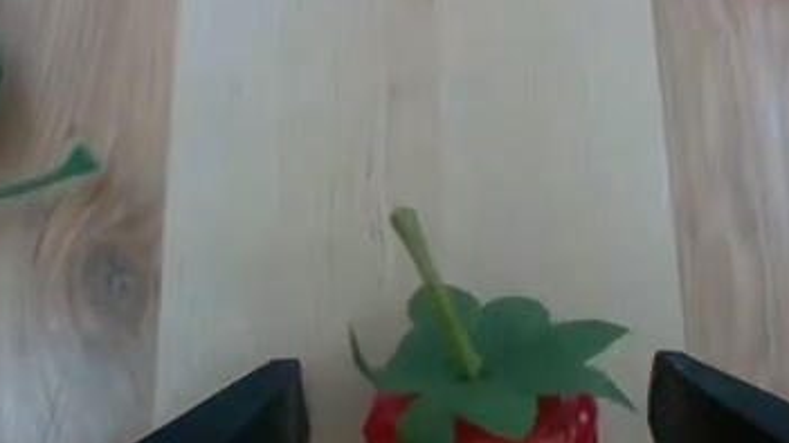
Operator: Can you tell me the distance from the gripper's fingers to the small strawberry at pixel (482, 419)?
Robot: About 20 millimetres straight-line.
